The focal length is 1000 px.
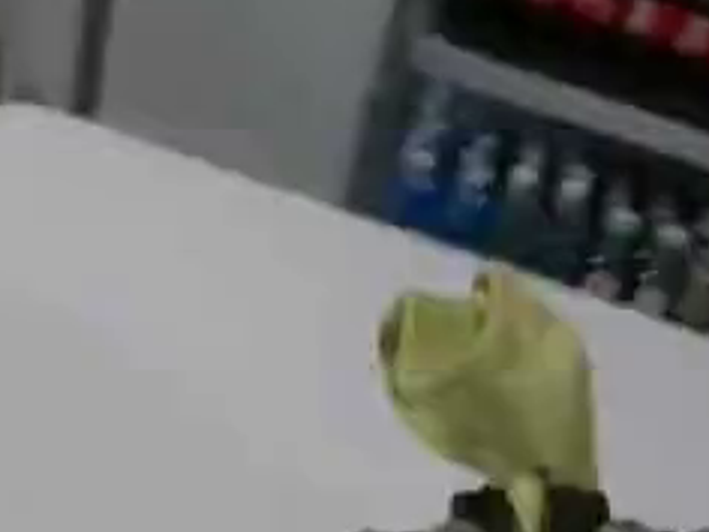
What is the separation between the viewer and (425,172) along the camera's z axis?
1.38 metres

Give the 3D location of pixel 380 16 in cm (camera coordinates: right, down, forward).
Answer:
(5.4, -47.6, 190.3)

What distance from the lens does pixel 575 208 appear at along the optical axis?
1360 mm

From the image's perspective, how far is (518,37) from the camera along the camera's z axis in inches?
51.95

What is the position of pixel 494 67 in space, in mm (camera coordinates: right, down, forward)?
(186, -259, 1288)

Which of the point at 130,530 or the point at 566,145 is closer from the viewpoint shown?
the point at 130,530

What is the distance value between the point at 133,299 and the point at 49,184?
12.2cm

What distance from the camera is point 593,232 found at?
140.2cm

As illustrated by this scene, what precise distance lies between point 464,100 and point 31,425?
4.103 feet

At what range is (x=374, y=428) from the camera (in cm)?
47.2

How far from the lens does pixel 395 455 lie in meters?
0.46

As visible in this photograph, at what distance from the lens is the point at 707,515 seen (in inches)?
18.43

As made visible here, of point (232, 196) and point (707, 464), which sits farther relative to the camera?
point (232, 196)

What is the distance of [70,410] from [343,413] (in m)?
0.12

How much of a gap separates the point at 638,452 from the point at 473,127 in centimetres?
108.2

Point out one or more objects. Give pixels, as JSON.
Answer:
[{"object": "T-shirt", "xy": [497, 389]}]

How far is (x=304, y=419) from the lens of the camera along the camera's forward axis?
1.523 ft
